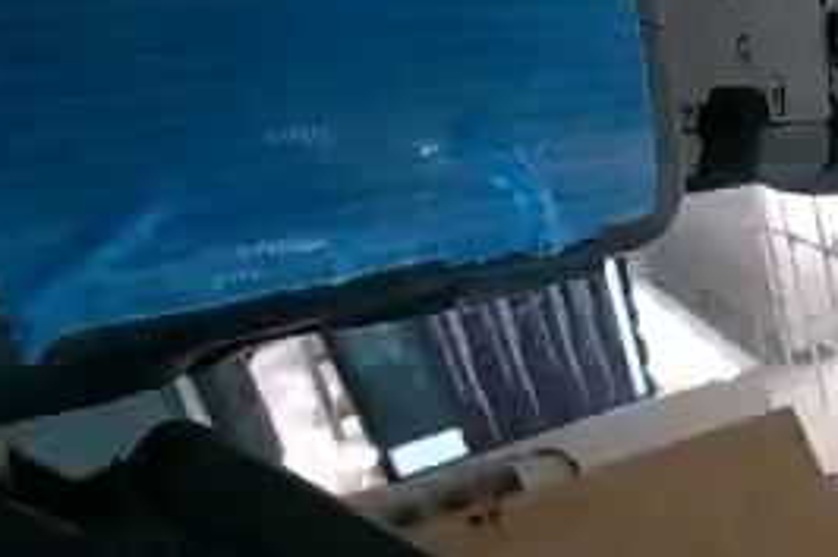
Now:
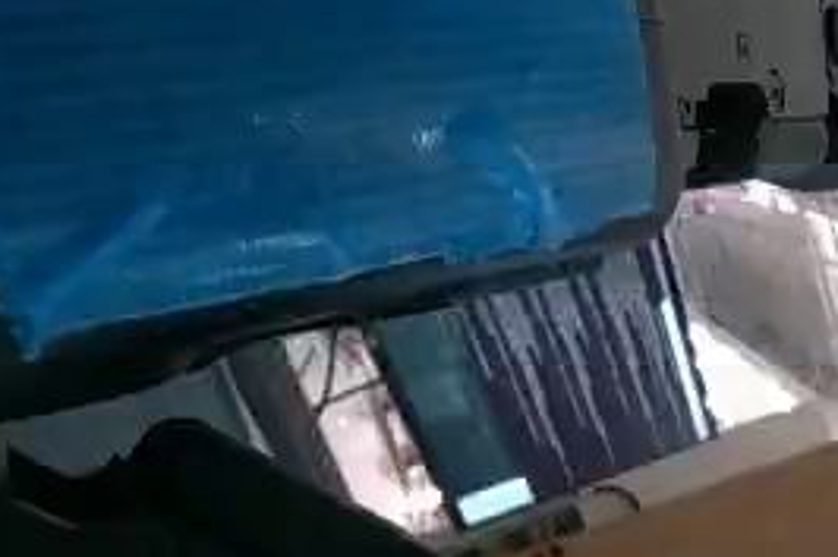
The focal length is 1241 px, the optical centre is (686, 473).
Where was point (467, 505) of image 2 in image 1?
[399, 458]
